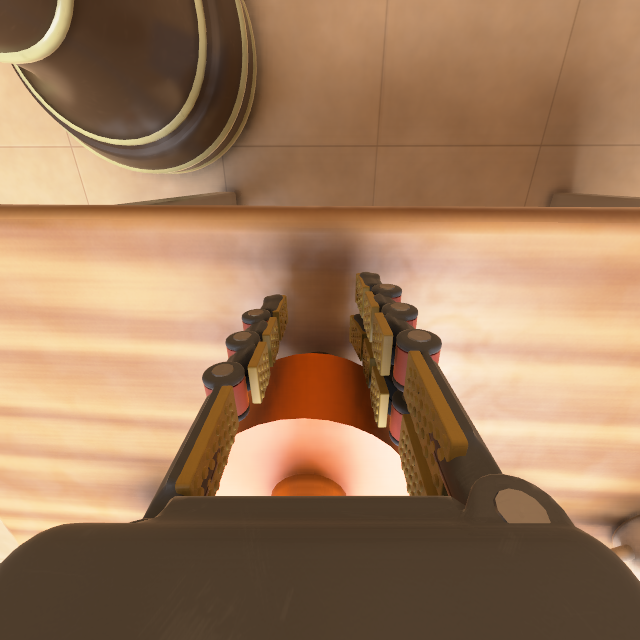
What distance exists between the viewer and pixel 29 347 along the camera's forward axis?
24.0 centimetres

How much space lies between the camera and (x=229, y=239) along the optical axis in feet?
0.647

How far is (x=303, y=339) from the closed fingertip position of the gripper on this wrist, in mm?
60

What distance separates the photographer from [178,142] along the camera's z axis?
71.4cm

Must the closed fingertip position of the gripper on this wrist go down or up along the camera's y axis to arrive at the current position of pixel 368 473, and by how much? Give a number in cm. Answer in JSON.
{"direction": "down", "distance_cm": 6.6}

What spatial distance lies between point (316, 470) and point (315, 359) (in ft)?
0.174

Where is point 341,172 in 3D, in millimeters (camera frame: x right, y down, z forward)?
(63, -435, 896)

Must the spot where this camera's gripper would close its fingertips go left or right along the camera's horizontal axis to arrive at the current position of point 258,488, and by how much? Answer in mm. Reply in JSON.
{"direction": "left", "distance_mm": 29}

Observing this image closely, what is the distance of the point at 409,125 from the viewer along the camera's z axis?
83.9 cm

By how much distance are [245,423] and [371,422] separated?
54 mm

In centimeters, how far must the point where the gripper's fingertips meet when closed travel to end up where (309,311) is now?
4.9

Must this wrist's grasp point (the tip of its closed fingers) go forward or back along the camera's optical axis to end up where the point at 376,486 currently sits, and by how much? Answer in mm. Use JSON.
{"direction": "back", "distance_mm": 32}

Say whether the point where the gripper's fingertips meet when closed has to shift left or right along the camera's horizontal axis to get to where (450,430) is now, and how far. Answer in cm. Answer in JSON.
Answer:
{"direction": "right", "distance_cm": 2.8}

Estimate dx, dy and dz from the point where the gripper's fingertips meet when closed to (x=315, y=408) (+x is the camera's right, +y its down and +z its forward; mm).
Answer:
(-2, 36, -42)

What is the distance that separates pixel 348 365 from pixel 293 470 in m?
0.057

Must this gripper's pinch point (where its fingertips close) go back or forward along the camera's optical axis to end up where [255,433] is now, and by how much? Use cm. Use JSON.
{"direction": "back", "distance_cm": 4.3}

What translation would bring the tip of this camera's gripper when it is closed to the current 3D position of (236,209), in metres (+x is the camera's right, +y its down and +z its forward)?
(-0.055, -0.073, 0.029)

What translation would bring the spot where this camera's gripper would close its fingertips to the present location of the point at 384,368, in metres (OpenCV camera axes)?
(0.024, 0.017, -0.056)

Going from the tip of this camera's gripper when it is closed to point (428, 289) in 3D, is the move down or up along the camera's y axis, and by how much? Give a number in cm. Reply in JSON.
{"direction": "up", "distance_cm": 2.2}

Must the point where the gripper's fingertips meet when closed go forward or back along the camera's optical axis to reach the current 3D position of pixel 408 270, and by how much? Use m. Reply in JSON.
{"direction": "forward", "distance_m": 0.032}
